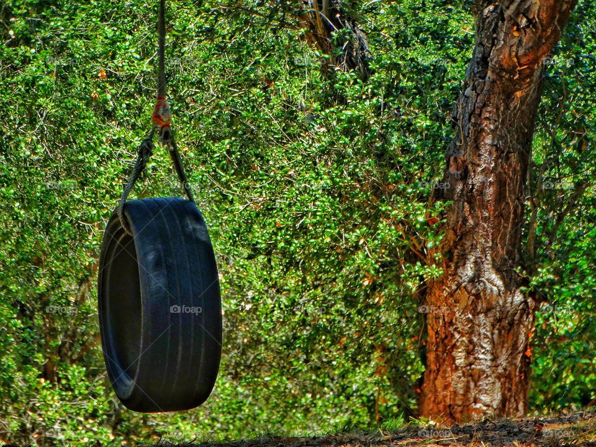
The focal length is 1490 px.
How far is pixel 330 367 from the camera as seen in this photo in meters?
16.6

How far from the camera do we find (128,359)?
912 cm

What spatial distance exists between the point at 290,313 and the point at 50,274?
304 cm

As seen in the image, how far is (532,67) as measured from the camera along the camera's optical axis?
13.3 m

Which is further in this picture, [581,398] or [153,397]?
[581,398]

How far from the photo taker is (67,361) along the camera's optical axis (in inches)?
746

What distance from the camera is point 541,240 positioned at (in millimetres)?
15391

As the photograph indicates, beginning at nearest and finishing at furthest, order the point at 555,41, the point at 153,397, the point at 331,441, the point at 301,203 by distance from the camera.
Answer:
the point at 153,397, the point at 331,441, the point at 555,41, the point at 301,203

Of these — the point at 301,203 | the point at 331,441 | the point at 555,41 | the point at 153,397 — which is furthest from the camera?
the point at 301,203

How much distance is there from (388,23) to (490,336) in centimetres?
523

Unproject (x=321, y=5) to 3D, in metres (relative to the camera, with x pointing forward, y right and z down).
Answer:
(17.11, 0.27, -2.51)

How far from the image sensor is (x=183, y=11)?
1781cm

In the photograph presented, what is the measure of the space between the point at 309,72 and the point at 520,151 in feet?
12.8

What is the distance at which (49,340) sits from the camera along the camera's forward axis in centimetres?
1880

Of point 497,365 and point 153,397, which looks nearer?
point 153,397

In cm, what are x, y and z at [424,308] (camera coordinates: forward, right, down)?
(1521, 129, 87)

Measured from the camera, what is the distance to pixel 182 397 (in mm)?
7836

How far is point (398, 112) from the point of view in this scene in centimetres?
1517

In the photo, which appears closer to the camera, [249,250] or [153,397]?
[153,397]

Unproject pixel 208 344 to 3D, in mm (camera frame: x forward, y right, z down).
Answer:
(7777, -465, 630)

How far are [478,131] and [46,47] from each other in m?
6.34

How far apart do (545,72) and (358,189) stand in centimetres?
259

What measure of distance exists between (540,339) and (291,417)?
371 centimetres
